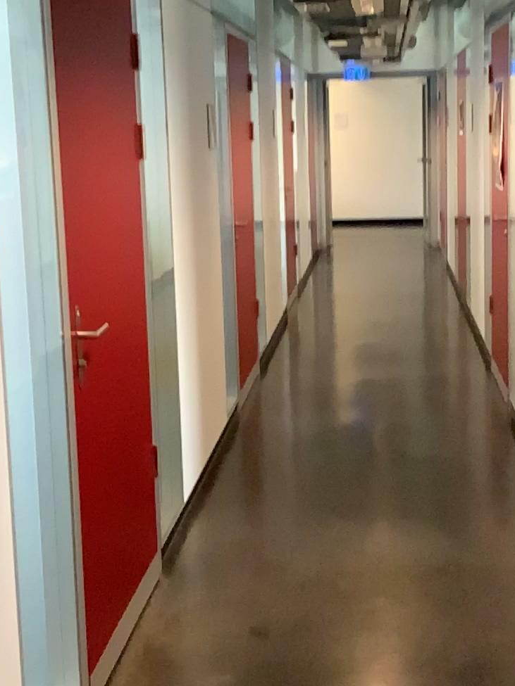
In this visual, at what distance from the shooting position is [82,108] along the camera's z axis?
10.3 ft

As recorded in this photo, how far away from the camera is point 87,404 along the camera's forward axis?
3.16 m

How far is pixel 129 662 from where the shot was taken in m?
3.47

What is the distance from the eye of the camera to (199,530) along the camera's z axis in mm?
4609

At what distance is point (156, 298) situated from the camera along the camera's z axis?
13.4 feet

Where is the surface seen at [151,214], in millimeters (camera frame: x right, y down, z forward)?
(-382, -465, 4043)

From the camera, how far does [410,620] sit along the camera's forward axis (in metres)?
3.68

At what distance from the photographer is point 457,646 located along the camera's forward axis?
11.4 ft

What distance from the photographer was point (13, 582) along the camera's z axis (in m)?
2.70

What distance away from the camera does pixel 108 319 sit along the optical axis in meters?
3.36
